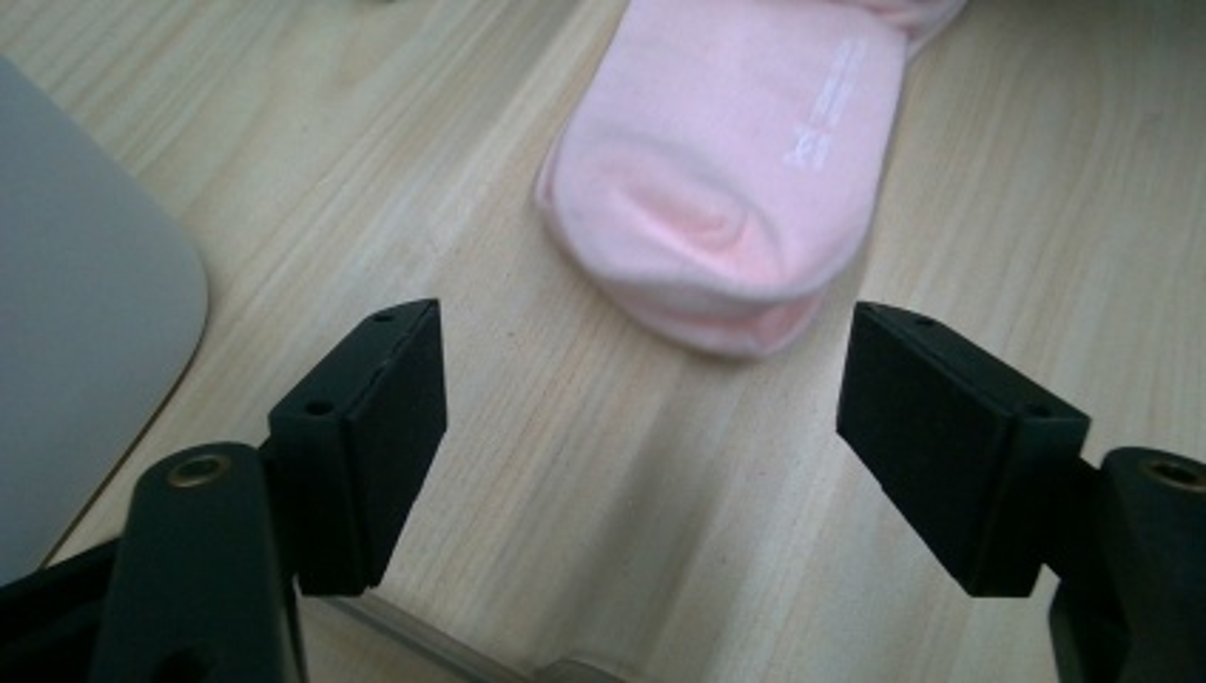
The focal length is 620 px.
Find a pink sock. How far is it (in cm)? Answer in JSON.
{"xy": [709, 175], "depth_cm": 15.5}
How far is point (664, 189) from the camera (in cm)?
15.3
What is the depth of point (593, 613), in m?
0.13
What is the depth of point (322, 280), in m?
0.15
